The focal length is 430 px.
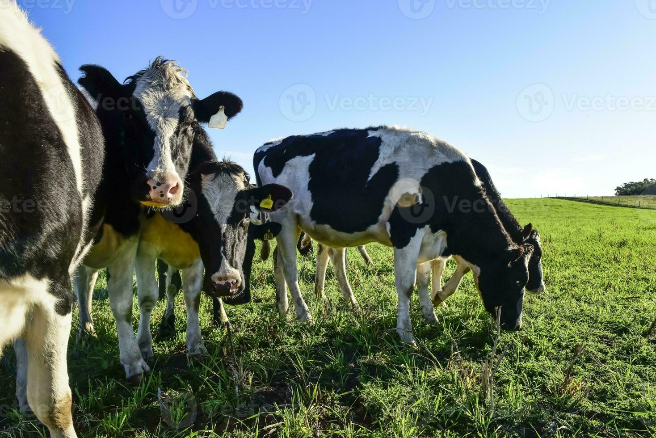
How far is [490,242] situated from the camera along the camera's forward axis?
5.23 meters

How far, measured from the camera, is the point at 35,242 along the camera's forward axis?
6.86 ft

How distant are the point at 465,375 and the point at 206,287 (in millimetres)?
2349

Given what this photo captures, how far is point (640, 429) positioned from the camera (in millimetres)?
3221

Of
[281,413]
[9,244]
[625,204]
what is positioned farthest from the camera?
[625,204]

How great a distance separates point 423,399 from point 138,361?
2543 millimetres

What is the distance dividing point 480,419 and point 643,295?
16.5 ft

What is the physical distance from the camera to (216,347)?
176 inches

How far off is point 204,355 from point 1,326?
7.98 feet

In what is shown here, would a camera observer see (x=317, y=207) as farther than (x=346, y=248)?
No

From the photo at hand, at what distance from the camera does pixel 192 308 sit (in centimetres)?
464

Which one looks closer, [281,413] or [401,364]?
[281,413]

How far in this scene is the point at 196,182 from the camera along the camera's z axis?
4219 mm

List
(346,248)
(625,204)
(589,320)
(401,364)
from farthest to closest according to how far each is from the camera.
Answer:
(625,204), (346,248), (589,320), (401,364)

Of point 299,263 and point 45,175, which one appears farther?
point 299,263

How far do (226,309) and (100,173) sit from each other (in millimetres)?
3258

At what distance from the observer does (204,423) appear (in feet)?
10.4

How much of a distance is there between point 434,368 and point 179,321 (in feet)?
10.2

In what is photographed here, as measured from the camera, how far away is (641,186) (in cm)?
5728

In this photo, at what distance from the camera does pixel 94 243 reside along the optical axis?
3.76m

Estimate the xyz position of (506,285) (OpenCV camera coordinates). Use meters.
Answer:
(2.14, 0.79, 5.20)

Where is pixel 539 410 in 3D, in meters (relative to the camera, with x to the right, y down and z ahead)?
(1.65, 1.49, 3.39)

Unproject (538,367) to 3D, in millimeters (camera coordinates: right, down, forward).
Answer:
(2013, 1423, 4160)
